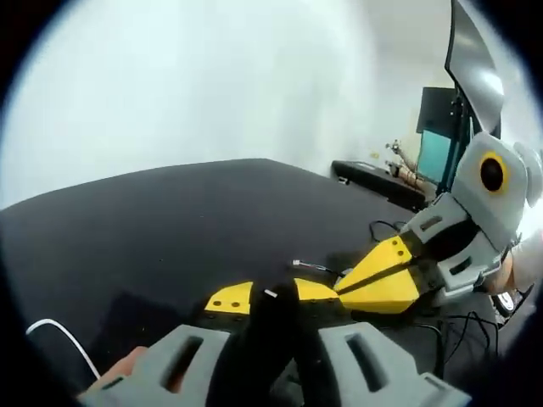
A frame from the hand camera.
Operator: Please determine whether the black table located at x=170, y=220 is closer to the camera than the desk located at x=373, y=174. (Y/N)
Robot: Y
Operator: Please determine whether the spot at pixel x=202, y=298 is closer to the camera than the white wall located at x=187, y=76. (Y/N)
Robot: Y
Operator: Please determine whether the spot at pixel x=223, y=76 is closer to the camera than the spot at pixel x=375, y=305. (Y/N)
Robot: N
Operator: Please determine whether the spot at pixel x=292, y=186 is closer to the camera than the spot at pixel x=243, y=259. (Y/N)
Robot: N
